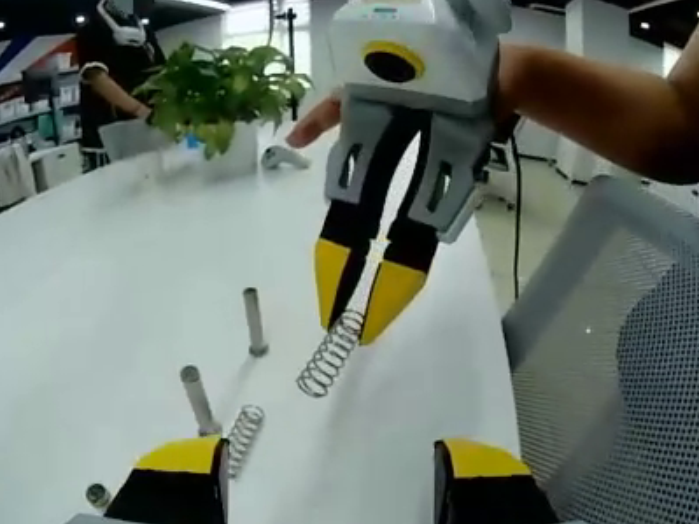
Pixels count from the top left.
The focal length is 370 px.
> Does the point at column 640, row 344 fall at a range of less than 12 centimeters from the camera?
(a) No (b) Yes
a
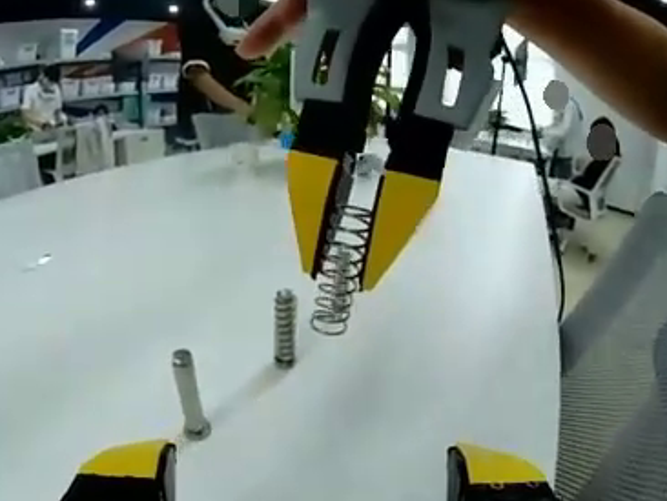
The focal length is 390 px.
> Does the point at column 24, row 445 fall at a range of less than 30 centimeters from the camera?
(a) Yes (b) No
a
